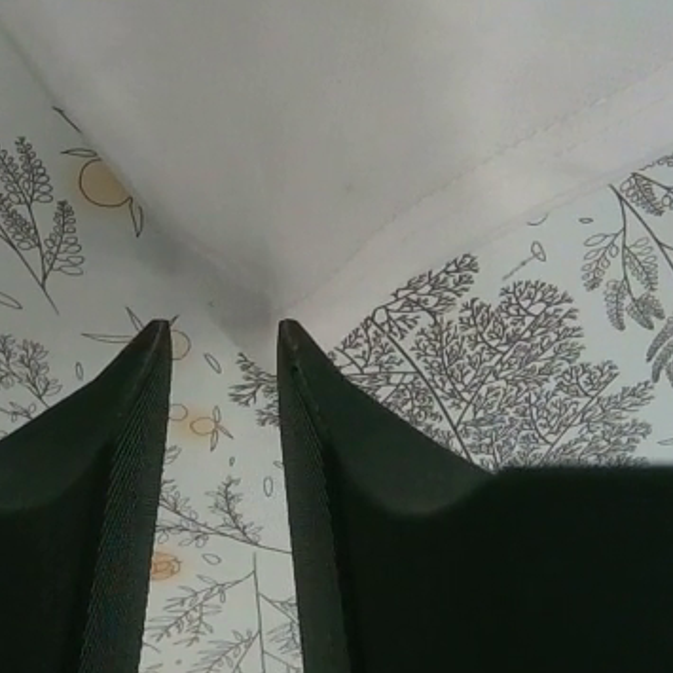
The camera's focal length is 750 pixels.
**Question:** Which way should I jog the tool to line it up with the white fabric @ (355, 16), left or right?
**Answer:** Right

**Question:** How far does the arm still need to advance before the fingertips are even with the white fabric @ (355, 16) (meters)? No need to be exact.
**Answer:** 0.03 meters

